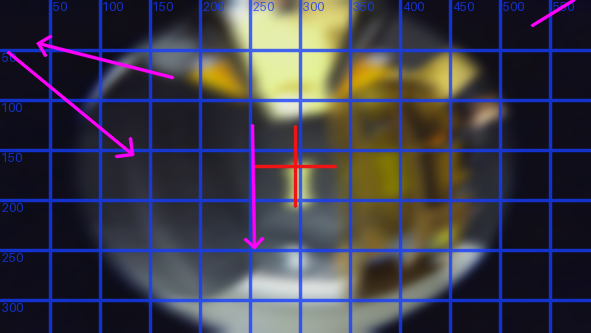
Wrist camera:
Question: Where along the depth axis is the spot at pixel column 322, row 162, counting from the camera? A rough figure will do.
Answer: 0.41 m

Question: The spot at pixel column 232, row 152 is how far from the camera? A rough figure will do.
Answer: 0.39 m

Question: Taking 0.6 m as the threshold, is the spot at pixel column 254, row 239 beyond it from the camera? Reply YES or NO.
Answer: NO

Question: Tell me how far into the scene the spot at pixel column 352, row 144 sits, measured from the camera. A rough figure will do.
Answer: 0.17 m

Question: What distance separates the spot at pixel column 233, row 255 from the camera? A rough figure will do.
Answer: 0.32 m

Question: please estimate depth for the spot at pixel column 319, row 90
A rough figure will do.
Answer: 0.25 m

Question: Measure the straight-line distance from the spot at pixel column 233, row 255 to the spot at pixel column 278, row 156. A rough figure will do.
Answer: 0.37 m

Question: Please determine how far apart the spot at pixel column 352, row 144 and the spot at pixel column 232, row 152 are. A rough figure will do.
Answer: 0.33 m

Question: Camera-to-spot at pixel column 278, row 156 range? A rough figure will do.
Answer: 0.45 m

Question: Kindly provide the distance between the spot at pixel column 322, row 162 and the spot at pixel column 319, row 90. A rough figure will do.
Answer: 0.22 m

